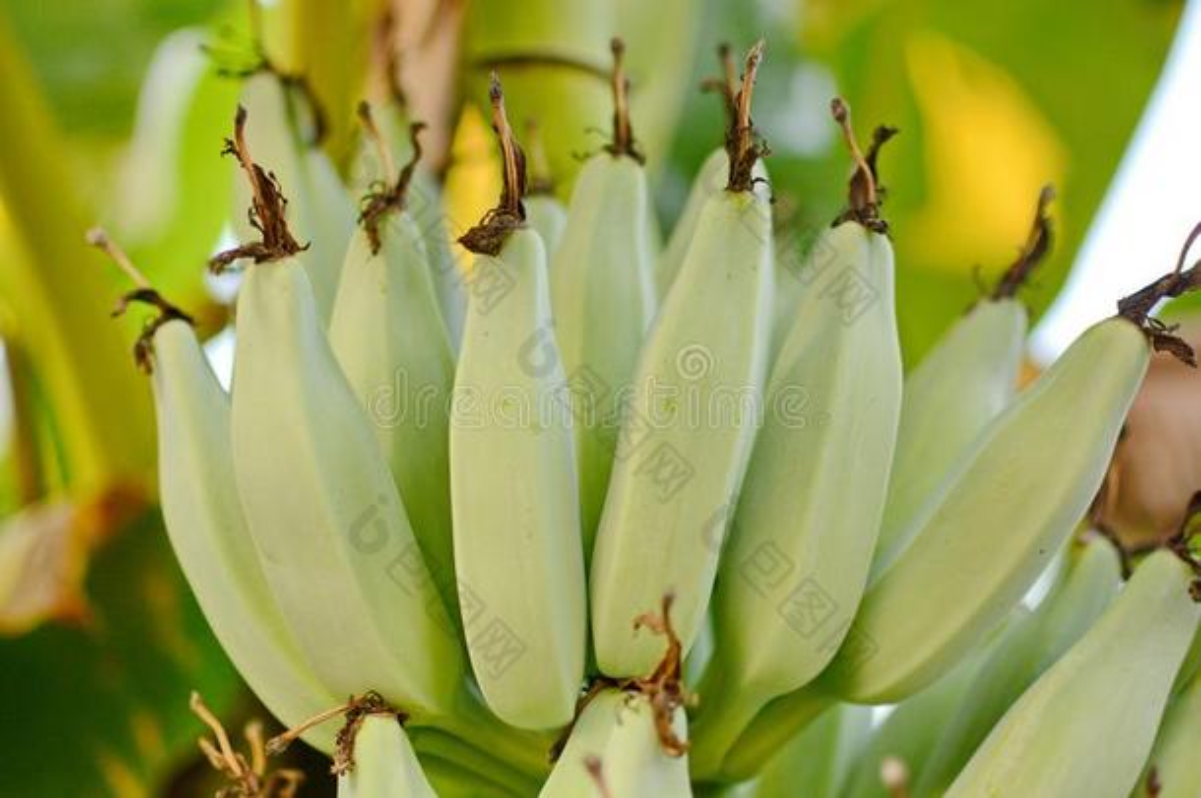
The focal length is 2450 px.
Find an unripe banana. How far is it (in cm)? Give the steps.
Location: (812, 489)
Edges: (717, 761), (847, 123)
Size in pixels = √((847 - 717)² + (761 - 123)²) = 651 px
Physical size ≈ 15.0 cm
Distance from the camera = focal length · physical size / size in pixels = 2450 · 15.0 / 651 = 56.5 cm
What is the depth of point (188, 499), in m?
0.576
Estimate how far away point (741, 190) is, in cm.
54.9
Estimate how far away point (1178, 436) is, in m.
0.784
